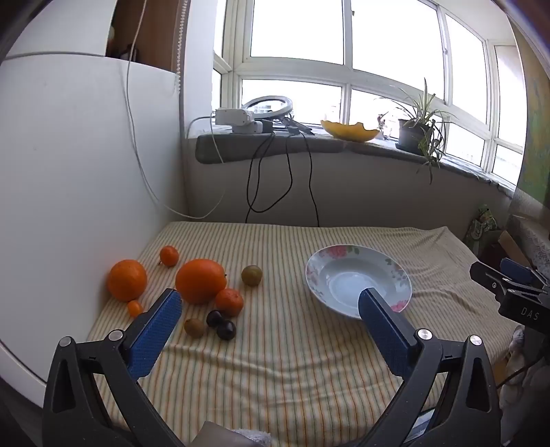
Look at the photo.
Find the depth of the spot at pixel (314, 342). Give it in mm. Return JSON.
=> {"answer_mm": 235}
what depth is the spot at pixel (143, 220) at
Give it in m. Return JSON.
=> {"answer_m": 0.392}
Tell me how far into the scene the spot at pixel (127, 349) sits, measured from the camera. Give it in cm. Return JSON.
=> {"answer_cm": 5.5}
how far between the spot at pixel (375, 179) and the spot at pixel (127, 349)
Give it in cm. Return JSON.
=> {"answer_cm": 66.7}
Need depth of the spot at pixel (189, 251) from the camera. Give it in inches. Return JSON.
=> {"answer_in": 15.6}
